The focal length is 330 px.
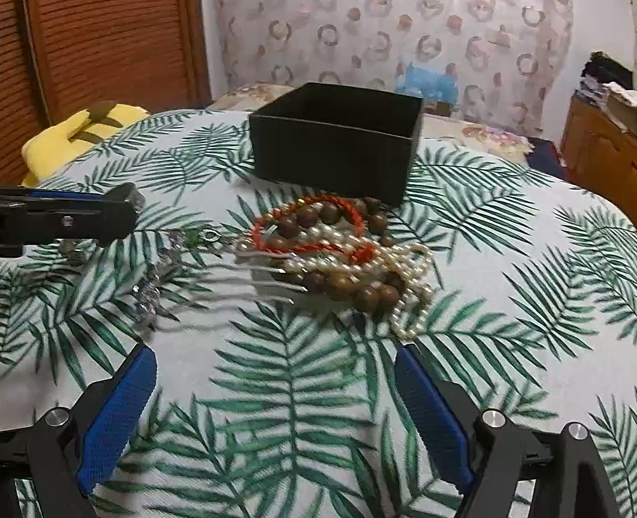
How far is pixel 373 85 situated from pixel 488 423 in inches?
86.42

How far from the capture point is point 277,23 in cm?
176.2

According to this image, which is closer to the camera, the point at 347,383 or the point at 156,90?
the point at 347,383

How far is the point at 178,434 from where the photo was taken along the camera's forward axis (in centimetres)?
12.0

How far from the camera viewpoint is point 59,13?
1.679ft

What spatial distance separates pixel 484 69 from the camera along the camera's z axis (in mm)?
1620

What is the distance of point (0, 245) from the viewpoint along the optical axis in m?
0.080

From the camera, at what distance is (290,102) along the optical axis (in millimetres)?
298

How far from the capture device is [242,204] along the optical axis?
9.79 inches

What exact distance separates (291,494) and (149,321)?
0.118 m

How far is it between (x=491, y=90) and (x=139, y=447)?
88.57 inches

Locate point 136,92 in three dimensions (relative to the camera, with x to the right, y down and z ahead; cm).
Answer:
(-62.1, -59.5, 93.8)

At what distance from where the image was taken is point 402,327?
0.553ft

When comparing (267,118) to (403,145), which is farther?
(267,118)

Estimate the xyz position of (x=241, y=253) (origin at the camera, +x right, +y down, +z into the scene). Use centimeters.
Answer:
(-4.8, -0.3, 20.6)

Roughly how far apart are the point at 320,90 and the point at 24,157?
607 mm

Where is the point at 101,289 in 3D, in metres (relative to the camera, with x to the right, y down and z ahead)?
(-0.136, 0.020, 0.178)

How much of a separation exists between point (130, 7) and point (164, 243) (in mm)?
1123

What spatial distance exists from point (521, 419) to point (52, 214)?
0.232 meters

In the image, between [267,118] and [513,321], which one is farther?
[267,118]

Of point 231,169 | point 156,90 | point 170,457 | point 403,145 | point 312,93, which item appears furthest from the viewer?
point 156,90

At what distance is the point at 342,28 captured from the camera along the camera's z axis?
1.712 metres

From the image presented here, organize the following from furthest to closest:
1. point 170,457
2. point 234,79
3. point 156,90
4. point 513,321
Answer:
point 234,79, point 156,90, point 513,321, point 170,457
